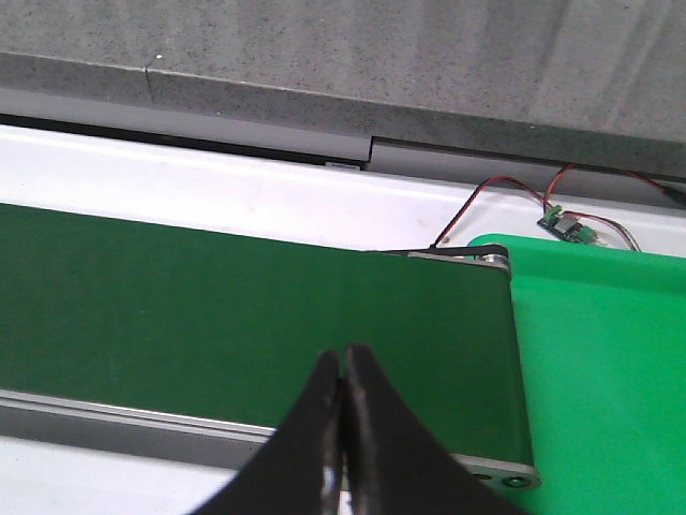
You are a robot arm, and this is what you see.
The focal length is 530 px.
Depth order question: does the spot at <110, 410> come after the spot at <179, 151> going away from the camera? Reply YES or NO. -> NO
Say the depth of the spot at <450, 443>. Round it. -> ~30 centimeters
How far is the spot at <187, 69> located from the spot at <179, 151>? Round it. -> ~9 centimeters
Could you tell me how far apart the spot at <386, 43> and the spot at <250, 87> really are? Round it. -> ~18 centimeters
